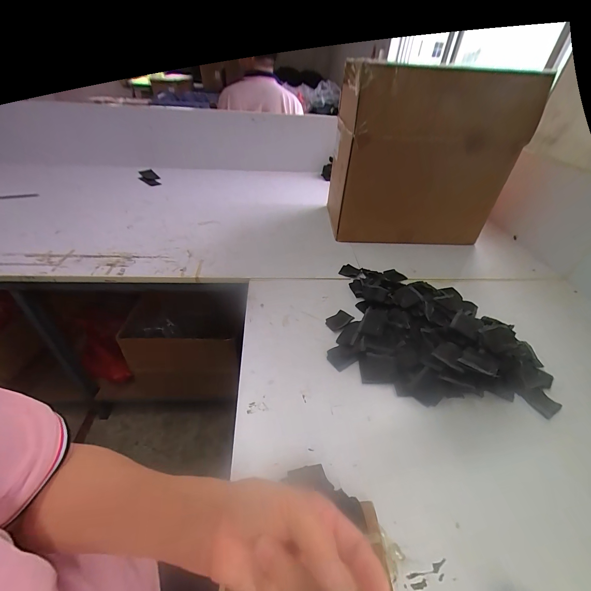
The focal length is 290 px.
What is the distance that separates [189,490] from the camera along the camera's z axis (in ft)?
0.713

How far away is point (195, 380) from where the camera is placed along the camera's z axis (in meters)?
1.127

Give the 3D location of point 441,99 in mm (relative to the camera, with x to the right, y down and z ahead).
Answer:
(350, -469, 692)

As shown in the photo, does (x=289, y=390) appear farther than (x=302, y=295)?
No

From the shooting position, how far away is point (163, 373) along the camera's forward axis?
1.090m

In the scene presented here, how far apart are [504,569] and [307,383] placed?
12.89 inches

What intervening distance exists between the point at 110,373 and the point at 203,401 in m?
0.372

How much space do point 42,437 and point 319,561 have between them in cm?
24.6

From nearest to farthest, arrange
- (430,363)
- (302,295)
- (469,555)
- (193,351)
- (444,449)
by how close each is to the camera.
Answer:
(469,555) → (444,449) → (430,363) → (302,295) → (193,351)

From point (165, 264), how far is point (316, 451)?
2.041ft

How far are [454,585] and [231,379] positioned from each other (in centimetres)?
91.0

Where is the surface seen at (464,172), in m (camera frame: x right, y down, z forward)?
(0.474, -0.344, 0.810)

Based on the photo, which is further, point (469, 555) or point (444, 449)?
point (444, 449)

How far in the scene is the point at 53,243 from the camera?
92.3 centimetres

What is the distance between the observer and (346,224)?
2.987 ft

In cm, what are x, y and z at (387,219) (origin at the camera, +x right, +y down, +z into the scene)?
(29.1, -24.0, 91.7)

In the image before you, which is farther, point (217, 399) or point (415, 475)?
point (217, 399)

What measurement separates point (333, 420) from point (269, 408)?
10.4 cm

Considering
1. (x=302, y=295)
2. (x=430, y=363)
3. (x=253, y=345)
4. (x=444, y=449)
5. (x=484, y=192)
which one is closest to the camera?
(x=444, y=449)

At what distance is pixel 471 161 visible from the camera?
790 millimetres

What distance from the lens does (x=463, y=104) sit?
2.280 feet

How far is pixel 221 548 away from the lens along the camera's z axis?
18.3 centimetres

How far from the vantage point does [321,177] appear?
1538 millimetres
